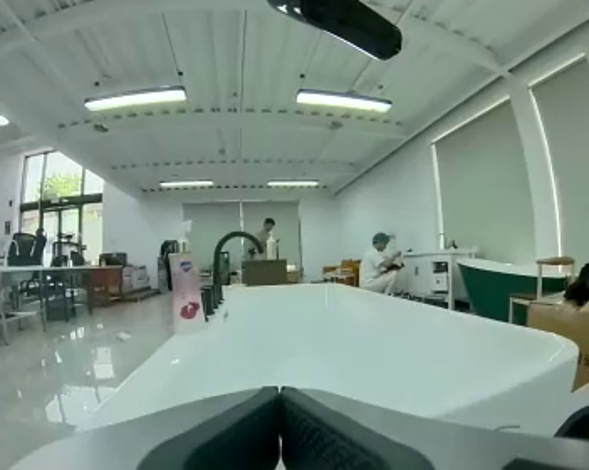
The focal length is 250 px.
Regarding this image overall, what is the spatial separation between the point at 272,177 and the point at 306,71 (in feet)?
9.186

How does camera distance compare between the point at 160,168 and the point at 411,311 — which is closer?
the point at 411,311

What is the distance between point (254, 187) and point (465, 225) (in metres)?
4.090

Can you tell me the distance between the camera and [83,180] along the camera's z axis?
470.0 centimetres

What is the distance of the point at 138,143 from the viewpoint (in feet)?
12.882

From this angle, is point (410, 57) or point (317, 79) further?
point (317, 79)

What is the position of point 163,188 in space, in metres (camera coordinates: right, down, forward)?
(-2.924, -1.088, 5.273)

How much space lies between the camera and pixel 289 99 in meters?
3.370

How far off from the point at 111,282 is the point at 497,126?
6976 millimetres

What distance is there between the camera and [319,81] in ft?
9.791

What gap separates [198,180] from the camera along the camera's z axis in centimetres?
508.5

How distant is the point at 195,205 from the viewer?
17.451 feet

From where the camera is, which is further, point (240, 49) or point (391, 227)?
point (391, 227)

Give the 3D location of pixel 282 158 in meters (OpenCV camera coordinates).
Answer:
(-0.239, -1.635, 5.328)

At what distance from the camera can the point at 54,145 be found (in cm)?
302.7

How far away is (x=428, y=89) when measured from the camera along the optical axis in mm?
3058

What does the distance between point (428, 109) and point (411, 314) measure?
3.875 metres

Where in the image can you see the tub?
(356,339)
